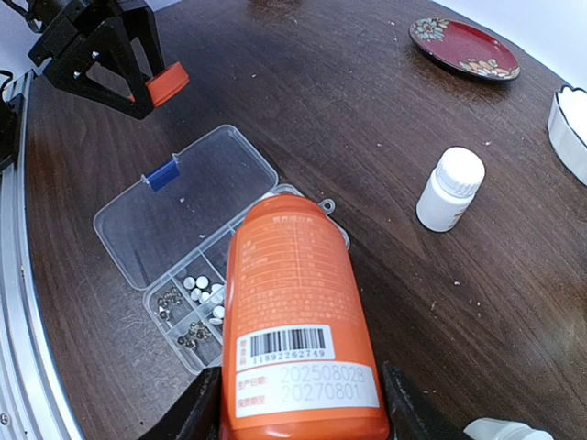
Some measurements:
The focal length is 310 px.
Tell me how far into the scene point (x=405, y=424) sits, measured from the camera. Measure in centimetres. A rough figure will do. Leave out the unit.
7

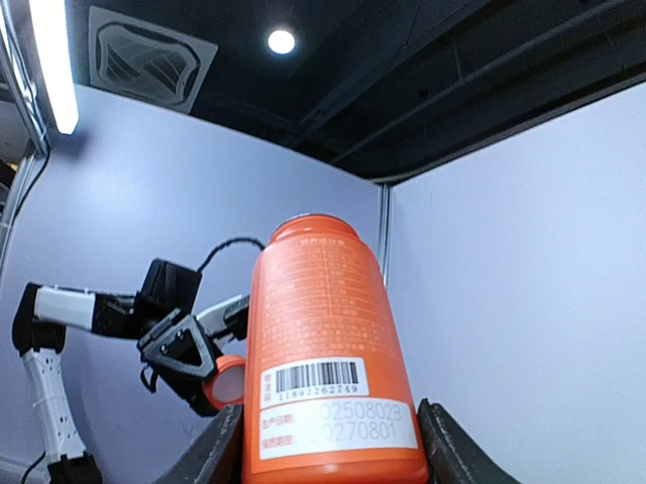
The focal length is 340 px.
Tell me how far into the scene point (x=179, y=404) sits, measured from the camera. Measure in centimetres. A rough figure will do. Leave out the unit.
68

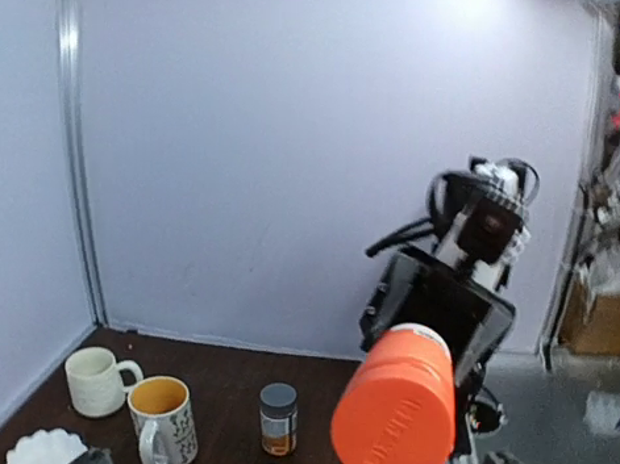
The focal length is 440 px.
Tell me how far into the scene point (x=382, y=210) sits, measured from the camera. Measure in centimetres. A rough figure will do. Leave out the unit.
82

